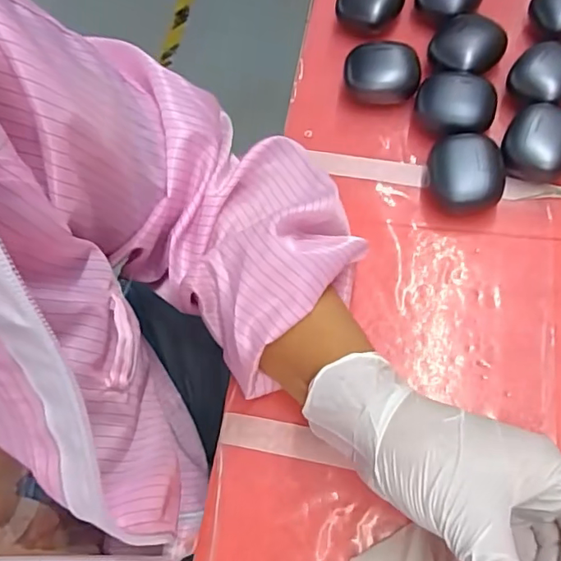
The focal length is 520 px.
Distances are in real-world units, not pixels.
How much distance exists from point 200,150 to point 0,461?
0.604 feet

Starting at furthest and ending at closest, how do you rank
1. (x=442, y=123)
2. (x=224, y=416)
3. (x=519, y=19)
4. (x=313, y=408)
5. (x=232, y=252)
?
(x=519, y=19) → (x=442, y=123) → (x=224, y=416) → (x=232, y=252) → (x=313, y=408)

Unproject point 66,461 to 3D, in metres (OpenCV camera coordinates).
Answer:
(-0.073, 0.064, 0.184)

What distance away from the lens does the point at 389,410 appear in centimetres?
22.1

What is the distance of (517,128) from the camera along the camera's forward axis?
0.364 meters

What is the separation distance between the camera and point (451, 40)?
1.336 feet

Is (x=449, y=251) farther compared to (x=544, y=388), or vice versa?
(x=449, y=251)

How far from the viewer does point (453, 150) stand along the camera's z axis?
14.03 inches

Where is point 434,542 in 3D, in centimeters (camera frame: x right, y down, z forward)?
(8.4, 14.2, 25.9)

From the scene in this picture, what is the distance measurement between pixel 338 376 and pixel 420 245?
0.154 m

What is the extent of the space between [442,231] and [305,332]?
5.89 inches

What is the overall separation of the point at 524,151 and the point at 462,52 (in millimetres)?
104

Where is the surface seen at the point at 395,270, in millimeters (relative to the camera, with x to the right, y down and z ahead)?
(81, -4, 350)

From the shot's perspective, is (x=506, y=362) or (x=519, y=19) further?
(x=519, y=19)

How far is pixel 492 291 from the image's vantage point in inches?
12.97

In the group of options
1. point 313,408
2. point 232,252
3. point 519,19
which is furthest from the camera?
point 519,19

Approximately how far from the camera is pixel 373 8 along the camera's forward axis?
0.440 metres

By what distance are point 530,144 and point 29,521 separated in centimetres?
36.2

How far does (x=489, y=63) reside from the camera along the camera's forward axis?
409 mm

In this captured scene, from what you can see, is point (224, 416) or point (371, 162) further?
point (371, 162)

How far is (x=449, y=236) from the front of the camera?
0.355 meters

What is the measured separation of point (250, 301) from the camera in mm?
271

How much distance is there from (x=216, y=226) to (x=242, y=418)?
11.7 cm
